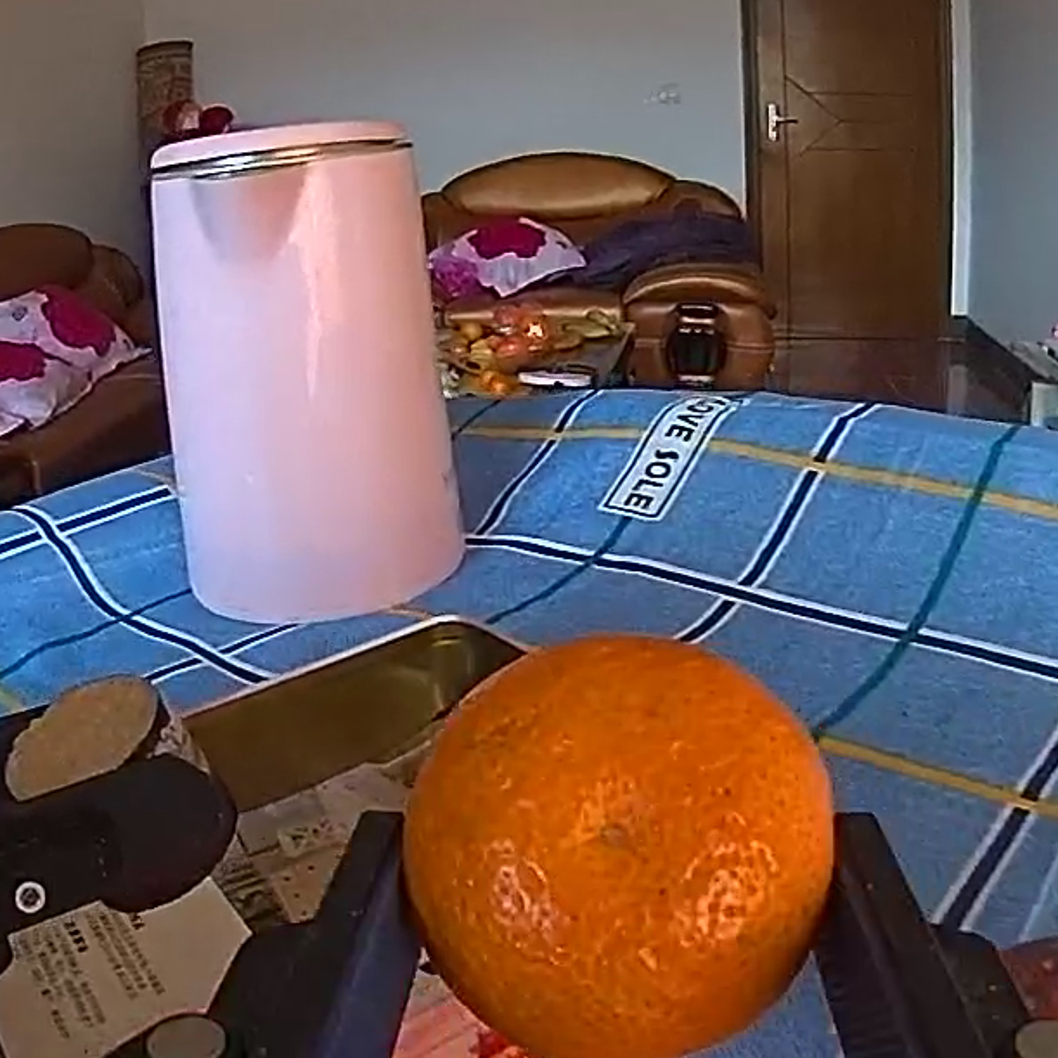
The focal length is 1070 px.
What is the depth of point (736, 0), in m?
3.896
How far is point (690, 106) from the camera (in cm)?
406.9
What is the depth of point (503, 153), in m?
4.131
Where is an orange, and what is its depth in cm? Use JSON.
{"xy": [612, 812], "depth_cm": 9.8}
